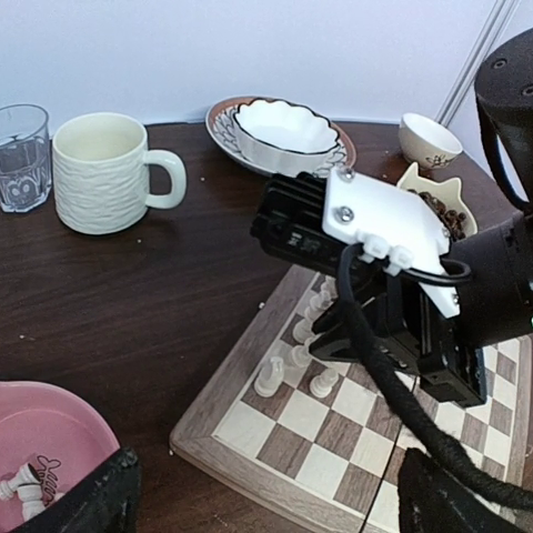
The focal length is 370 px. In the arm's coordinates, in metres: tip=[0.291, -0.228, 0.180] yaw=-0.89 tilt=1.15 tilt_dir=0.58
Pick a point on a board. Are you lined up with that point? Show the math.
Board: pixel (317, 460)
Spot straight below the gripper: (212, 514)
Error right in the picture: about 0.066 m
Error up in the picture: about 0.039 m
Picture right, in the arm's axes = (cos(yaw), sin(yaw)) = (cos(-0.89), sin(-0.89)) = (0.629, -0.777)
Picture up, in the arm's axes = (-sin(yaw), cos(yaw)) = (0.777, 0.629)
Move = error right * picture right + error up * picture up = 0.066 * (0.629, -0.777) + 0.039 * (0.777, 0.629) = (0.072, -0.027) m
New position = tip + move = (0.291, -0.228) + (0.072, -0.027) = (0.363, -0.255) m
Distance to move = sqrt(0.072^2 + (-0.027)^2) = 0.077 m
Lined up (within 0.02 m)? 0.077 >= 0.02, so no
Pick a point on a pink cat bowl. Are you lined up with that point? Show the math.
Pink cat bowl: pixel (10, 424)
Spot straight below the gripper: (212, 514)
Error right in the picture: about -0.150 m
Error up in the picture: about 0.034 m
Picture right, in the arm's axes = (cos(yaw), sin(yaw)) = (cos(-0.89), sin(-0.89)) = (0.629, -0.777)
Picture up, in the arm's axes = (-sin(yaw), cos(yaw)) = (0.777, 0.629)
Move = error right * picture right + error up * picture up = -0.150 * (0.629, -0.777) + 0.034 * (0.777, 0.629) = (-0.068, 0.138) m
New position = tip + move = (0.291, -0.228) + (-0.068, 0.138) = (0.223, -0.090) m
Distance to move = sqrt((-0.068)^2 + 0.138^2) = 0.154 m
Lined up (within 0.02 m)? 0.154 >= 0.02, so no
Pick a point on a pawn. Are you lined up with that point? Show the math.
Pawn: pixel (324, 382)
Spot straight below the gripper: (212, 514)
Error right in the picture: about 0.072 m
Error up in the picture: about 0.096 m
Picture right, in the arm's axes = (cos(yaw), sin(yaw)) = (cos(-0.89), sin(-0.89)) = (0.629, -0.777)
Picture up, in the arm's axes = (-sin(yaw), cos(yaw)) = (0.777, 0.629)
Move = error right * picture right + error up * picture up = 0.072 * (0.629, -0.777) + 0.096 * (0.777, 0.629) = (0.120, 0.004) m
New position = tip + move = (0.291, -0.228) + (0.120, 0.004) = (0.411, -0.224) m
Distance to move = sqrt(0.120^2 + 0.004^2) = 0.120 m
Lined up (within 0.02 m)? 0.120 >= 0.02, so no
